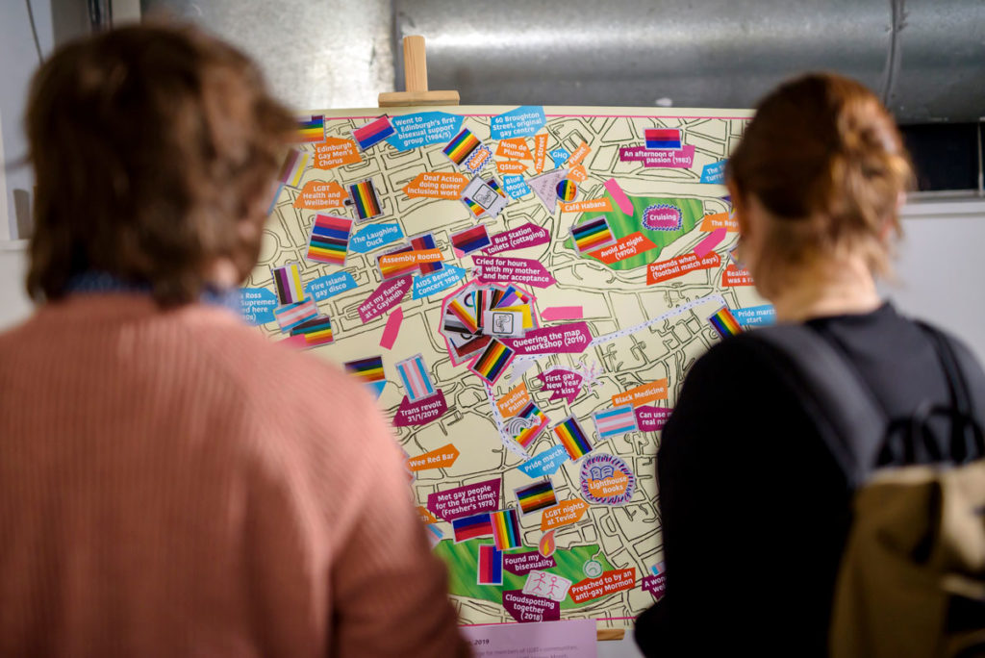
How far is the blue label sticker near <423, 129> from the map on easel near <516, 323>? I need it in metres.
0.4 metres
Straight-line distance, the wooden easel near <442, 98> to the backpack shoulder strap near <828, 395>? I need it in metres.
0.9 metres
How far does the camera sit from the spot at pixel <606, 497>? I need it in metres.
1.5 metres
